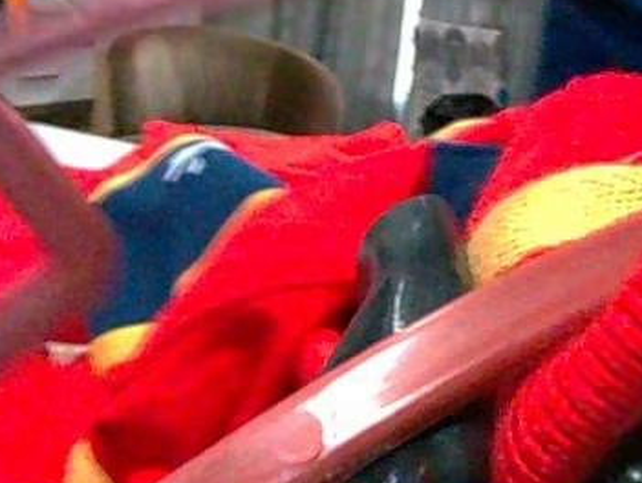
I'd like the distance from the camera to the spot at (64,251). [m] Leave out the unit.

0.113

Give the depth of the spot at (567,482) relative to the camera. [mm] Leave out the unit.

55

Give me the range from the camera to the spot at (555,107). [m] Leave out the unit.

0.094

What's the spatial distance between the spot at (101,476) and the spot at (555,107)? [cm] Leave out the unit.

15.6

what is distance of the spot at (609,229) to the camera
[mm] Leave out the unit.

60

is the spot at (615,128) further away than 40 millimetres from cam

yes

